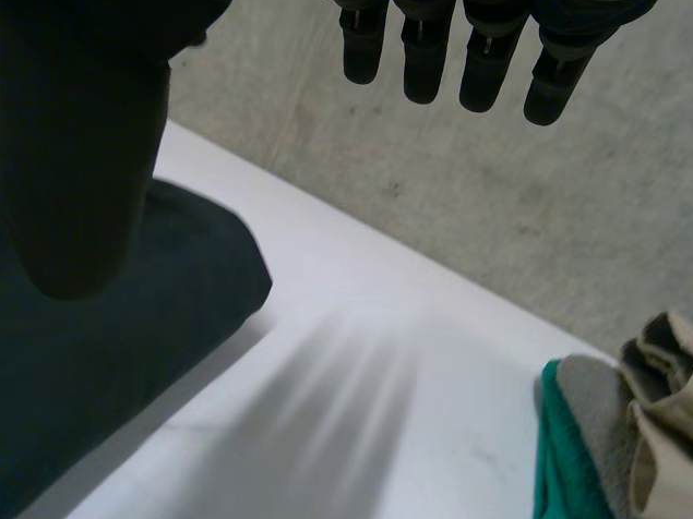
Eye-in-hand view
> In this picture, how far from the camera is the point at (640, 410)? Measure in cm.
about 25.5 cm
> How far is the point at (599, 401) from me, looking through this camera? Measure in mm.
about 309 mm
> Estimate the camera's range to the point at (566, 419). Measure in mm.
about 336 mm
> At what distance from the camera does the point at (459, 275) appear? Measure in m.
about 0.674 m
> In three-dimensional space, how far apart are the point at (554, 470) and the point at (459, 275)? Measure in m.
about 0.393 m
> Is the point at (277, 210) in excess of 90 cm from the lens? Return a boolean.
false
